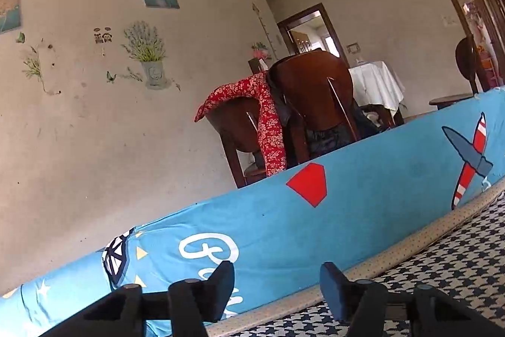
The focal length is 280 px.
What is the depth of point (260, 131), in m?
1.14
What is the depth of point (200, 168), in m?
1.44
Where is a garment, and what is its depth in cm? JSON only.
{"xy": [253, 86], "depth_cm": 108.3}
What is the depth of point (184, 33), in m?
1.49
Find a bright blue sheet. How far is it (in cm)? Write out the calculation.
Location: (390, 183)
Edges: (241, 189), (282, 296)
Size in pixels = √((282 − 241)² + (296 − 189)²) = 115 px
Physical size ≈ 16.7 cm
Distance from the camera = focal length × physical size ÷ size in pixels = 280 × 16.7 ÷ 115 = 40.7 cm
